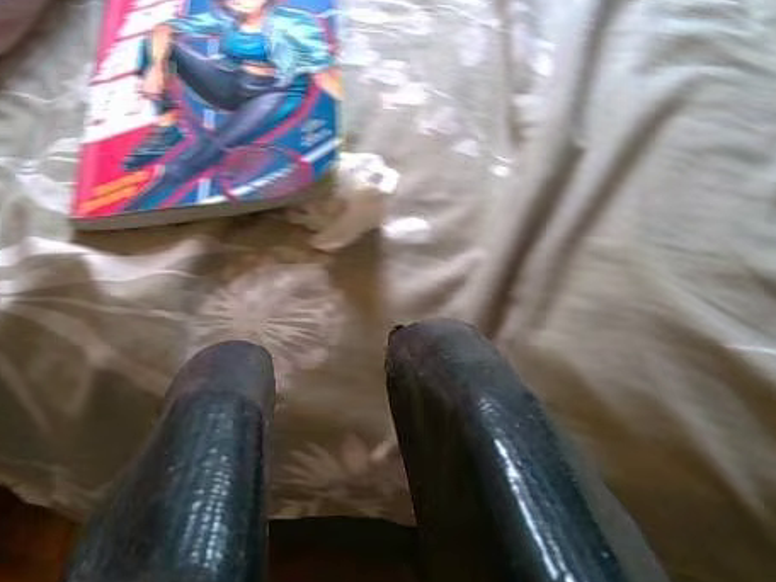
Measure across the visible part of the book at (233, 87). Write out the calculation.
Actual size ≈ 15.3 cm
Edges: (89, 95), (339, 82)
Size in the image = √((339 - 89)² + (95 - 82)²) = 250 px
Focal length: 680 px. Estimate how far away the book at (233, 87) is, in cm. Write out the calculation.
Distance = focal length × actual size / size in the image = 680 × 15.3 / 250 = 41.6 cm
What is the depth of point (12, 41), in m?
0.438
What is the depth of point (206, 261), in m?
0.375
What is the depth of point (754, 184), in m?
0.373
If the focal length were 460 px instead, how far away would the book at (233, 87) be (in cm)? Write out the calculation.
Distance = focal length × actual size / size in the image = 460 × 15.3 / 250 = 28.2 cm
